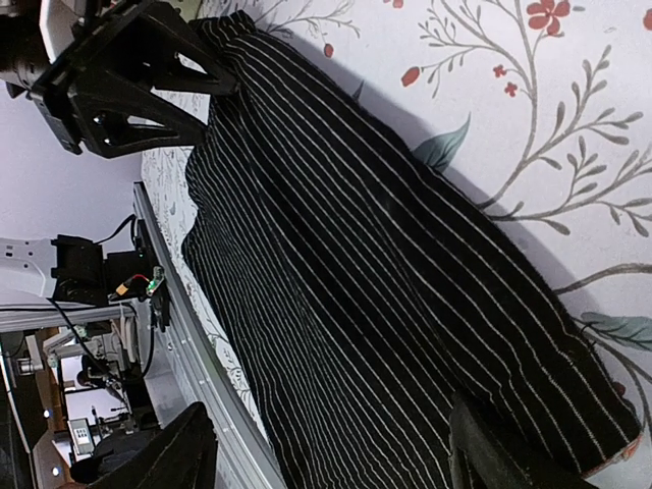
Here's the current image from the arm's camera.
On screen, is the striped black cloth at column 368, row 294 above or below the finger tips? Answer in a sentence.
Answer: In the image, the striped black cloth at column 368, row 294 is above the finger tips.
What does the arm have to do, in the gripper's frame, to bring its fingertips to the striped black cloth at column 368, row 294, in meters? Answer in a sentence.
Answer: To touch the striped black cloth, the robot must shift its gripper 0.013 m right, 0.019 m up and 0.039 m forward.
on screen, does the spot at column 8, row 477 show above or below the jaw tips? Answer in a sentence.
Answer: In the picture, the spot at column 8, row 477 is below the jaw tips.
